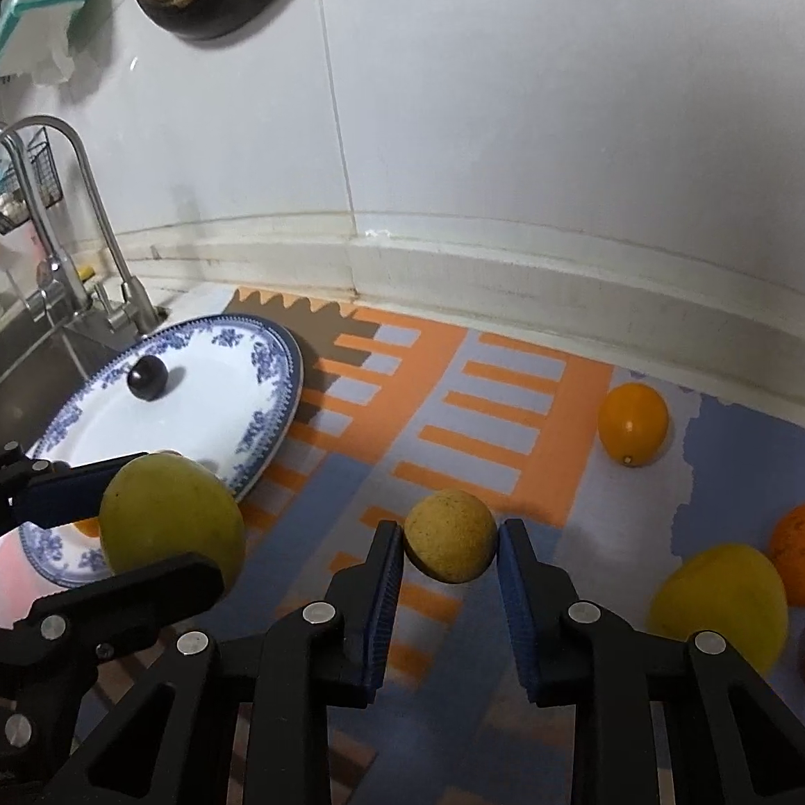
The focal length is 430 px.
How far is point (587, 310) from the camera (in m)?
0.24
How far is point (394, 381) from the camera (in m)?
0.23
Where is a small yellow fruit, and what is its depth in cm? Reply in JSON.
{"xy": [726, 589], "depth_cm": 9.3}
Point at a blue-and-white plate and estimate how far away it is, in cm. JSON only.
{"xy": [225, 410], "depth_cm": 21.9}
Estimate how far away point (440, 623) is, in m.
0.14
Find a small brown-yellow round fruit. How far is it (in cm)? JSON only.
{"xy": [449, 529], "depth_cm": 11.1}
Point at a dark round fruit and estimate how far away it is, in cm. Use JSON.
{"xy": [148, 376], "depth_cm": 22.8}
